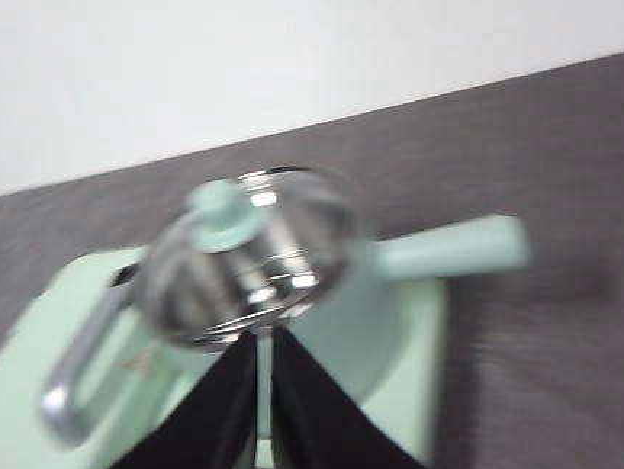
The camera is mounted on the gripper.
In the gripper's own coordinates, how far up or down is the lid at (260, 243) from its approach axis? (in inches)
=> It's 4.0 in down in the gripper's frame.
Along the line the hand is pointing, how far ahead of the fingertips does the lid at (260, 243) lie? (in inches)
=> The lid at (260, 243): 10.3 in.
